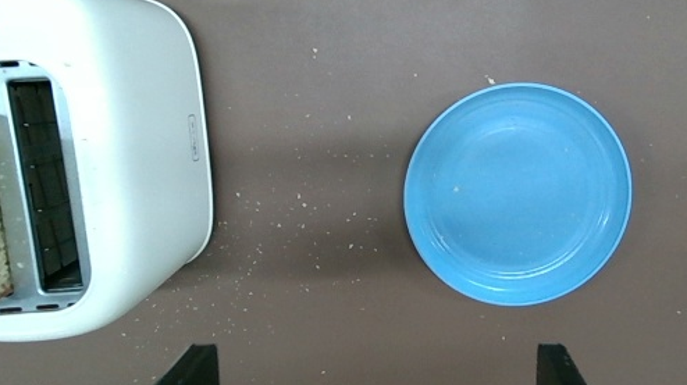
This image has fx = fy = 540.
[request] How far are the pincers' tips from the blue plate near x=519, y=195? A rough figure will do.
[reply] 0.34 m
